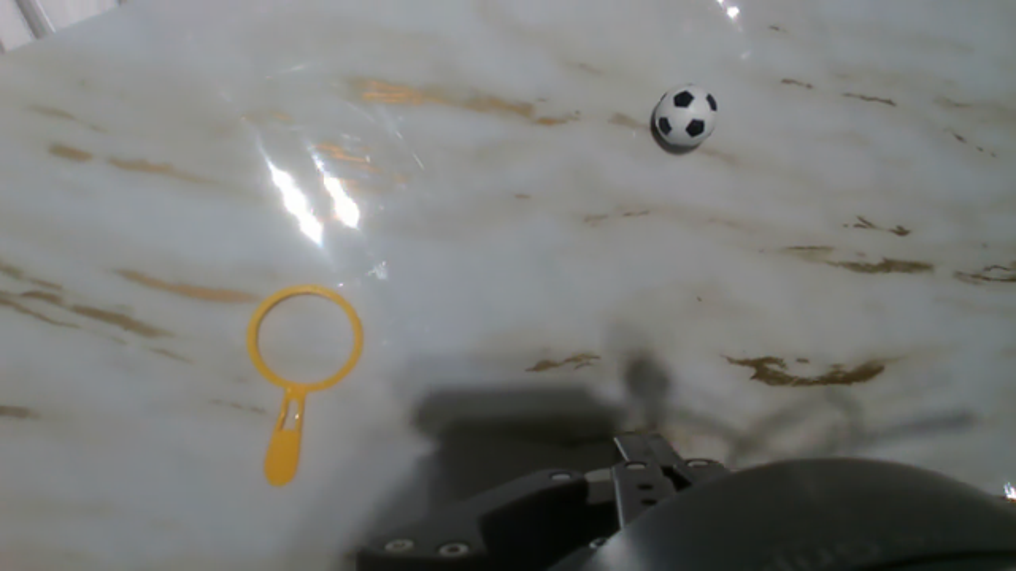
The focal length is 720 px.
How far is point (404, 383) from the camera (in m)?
0.409
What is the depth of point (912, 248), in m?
0.472
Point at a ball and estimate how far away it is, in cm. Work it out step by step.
Location: (686, 108)
Edge pixels: (660, 141), (709, 93)
Size in pixels = sqrt((709 - 660)^2 + (141 - 93)^2) = 69 px
Physical size: about 3.8 cm
Depth = focal length * physical size / size in pixels = 720 * 3.8 / 69 = 39.7 cm
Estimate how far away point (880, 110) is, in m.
0.466
